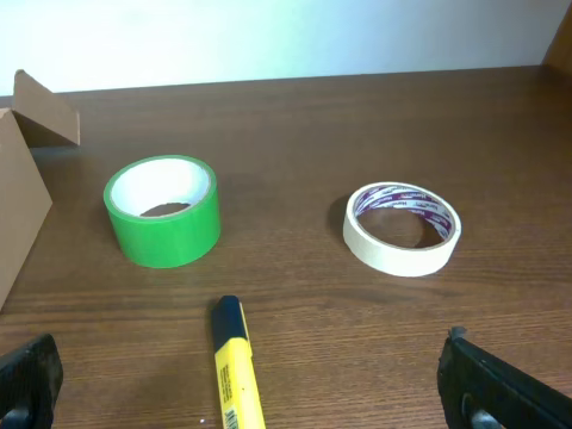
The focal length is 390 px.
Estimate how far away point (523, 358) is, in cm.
24.8
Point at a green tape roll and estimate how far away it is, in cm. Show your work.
Pixel: (165, 240)
Opposite edges: (115, 228), (215, 195)
Size in the image = √((215 − 115)² + (228 − 195)²) = 105 px
Real size ≈ 8.0 cm
Depth = focal length × real size / size in the image = 390 × 8.0 / 105 = 29.7 cm
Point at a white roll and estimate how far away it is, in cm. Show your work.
Pixel: (409, 262)
Opposite edges: (347, 208), (452, 250)
Size in the image = √((452 − 347)² + (250 − 208)²) = 113 px
Real size ≈ 8.5 cm
Depth = focal length × real size / size in the image = 390 × 8.5 / 113 = 29.3 cm
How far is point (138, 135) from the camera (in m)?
0.47
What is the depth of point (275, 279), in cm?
30.0
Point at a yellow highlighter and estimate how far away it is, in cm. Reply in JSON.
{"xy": [236, 381], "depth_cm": 22.0}
